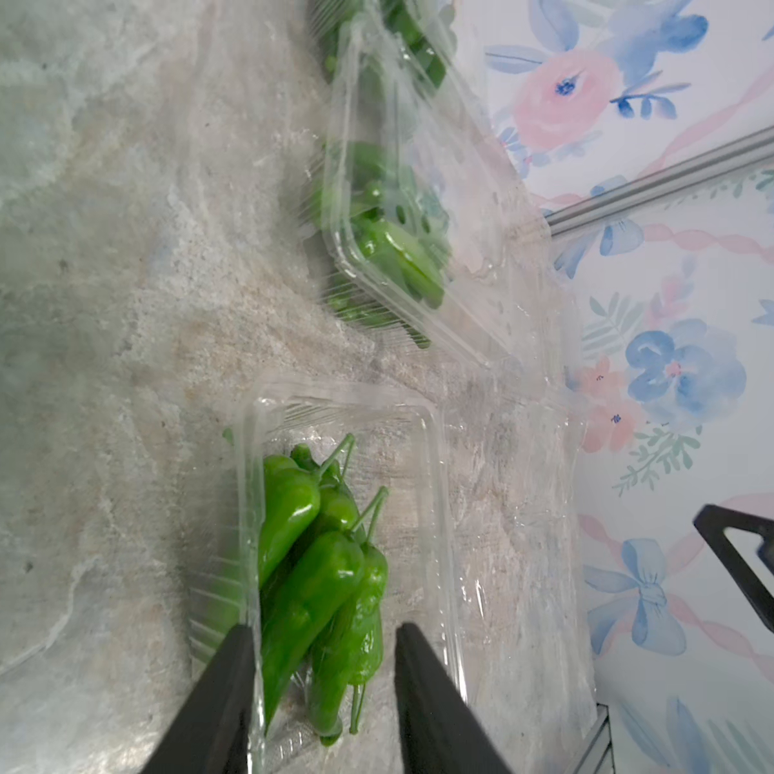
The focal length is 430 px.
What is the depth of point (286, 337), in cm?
22.9
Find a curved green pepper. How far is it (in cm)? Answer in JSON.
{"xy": [324, 578], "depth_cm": 15.3}
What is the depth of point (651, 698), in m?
0.586
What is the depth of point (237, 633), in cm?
8.8
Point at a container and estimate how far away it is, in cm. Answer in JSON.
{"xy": [294, 412], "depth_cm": 22.5}
